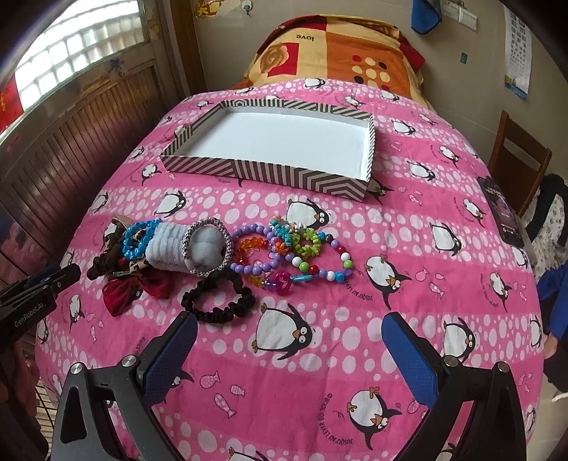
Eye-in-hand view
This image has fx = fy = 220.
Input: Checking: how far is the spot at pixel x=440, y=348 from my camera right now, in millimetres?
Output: ~163 mm
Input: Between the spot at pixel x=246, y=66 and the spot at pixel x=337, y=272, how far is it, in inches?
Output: ~33.7 in
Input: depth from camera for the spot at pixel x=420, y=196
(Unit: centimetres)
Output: ~26.8 cm
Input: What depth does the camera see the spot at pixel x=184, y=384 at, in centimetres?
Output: ~15.8 cm
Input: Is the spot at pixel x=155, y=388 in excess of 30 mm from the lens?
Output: yes
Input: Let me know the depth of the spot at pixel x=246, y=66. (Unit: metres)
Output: ~0.604 m
